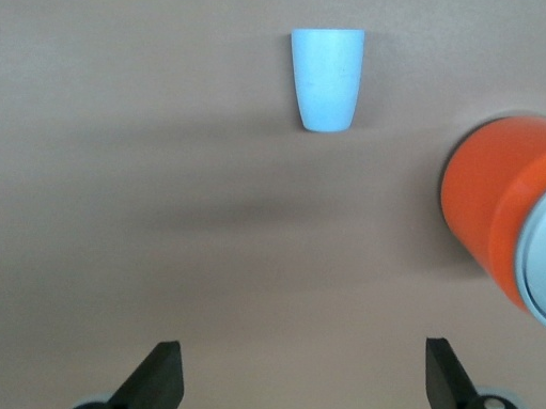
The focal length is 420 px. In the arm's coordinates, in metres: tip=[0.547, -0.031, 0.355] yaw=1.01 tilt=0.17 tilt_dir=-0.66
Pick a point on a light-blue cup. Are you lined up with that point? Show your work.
Light-blue cup: pixel (327, 54)
Going straight down, the gripper lands at: (324, 164)
Offset right in the picture: about 0.007 m
Offset up in the picture: about 0.122 m
Picture right, in the arm's axes = (cos(yaw), sin(yaw)) = (cos(1.01), sin(1.01)) = (0.532, 0.847)
Picture up, in the arm's axes = (-sin(yaw), cos(yaw)) = (-0.847, 0.532)
Move = offset right * picture right + offset up * picture up = 0.007 * (0.532, 0.847) + 0.122 * (-0.847, 0.532) = (-0.100, 0.071) m
Goal = tip + move = (0.547, -0.031) + (-0.100, 0.071) = (0.447, 0.040) m
Length of the move = sqrt((-0.100)^2 + 0.071^2) = 0.123 m
Lined up (within 0.02 m)? 0.123 >= 0.02, so no
